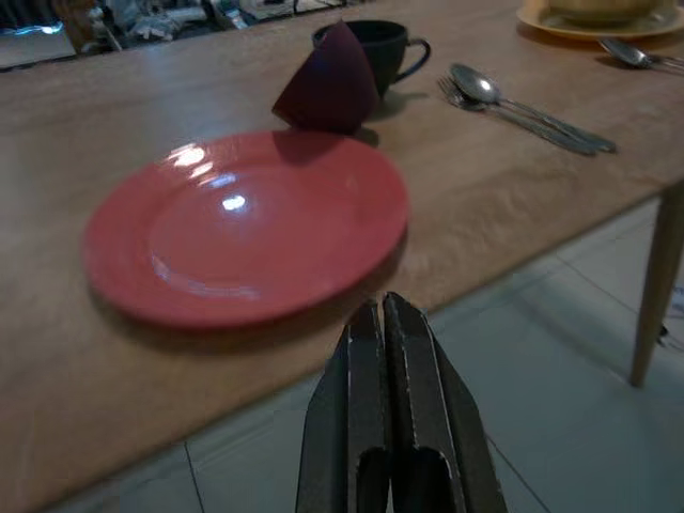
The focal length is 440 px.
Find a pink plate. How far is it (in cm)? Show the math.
Position in the image: (238, 230)
Edge pixels: (85, 260), (406, 196)
Apparent size = √((406 − 85)² + (260 − 196)²) = 327 px
True size ≈ 19.7 cm
Distance from the camera = focal length × true size ÷ apparent size = 440 × 19.7 ÷ 327 = 26.5 cm
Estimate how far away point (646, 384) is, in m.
0.930
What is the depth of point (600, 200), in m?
0.292
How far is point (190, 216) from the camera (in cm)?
29.1
